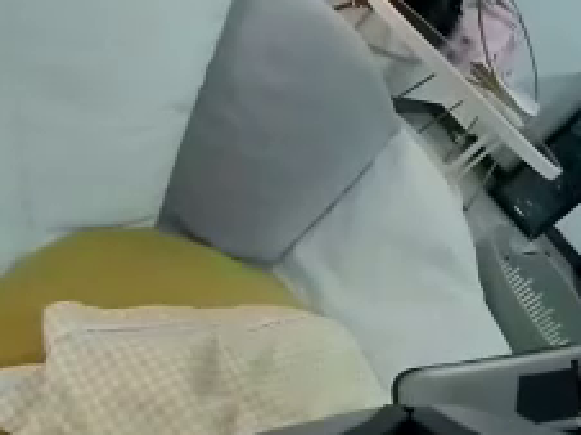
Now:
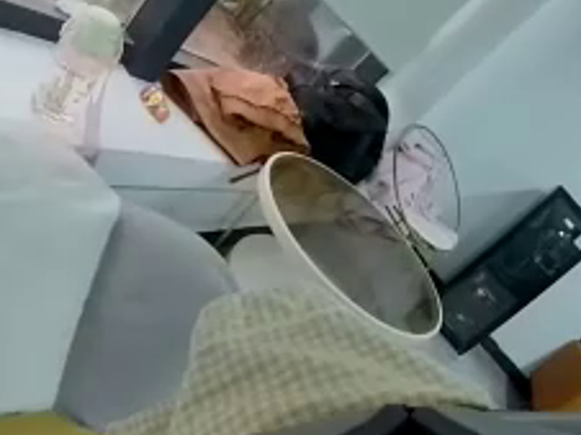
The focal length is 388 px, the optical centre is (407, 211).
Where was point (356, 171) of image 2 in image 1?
[440, 22]
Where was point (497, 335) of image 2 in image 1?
[563, 225]
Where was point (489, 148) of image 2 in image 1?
[551, 27]
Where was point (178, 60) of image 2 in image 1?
out of view
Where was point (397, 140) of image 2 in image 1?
out of view
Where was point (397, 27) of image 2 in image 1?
out of view
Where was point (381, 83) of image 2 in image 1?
out of view
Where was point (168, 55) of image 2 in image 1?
out of view
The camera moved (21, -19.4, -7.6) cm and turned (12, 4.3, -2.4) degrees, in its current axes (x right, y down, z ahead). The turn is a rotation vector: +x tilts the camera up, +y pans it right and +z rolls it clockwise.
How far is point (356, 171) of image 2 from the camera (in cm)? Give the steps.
In image 1: (440, 22)
Lens distortion: too large to triangulate
Estimated depth ≈ 135.9 cm
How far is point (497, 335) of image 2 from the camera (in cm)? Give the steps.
In image 1: (563, 225)
Lens distortion: too large to triangulate
Estimated depth ≈ 257.1 cm
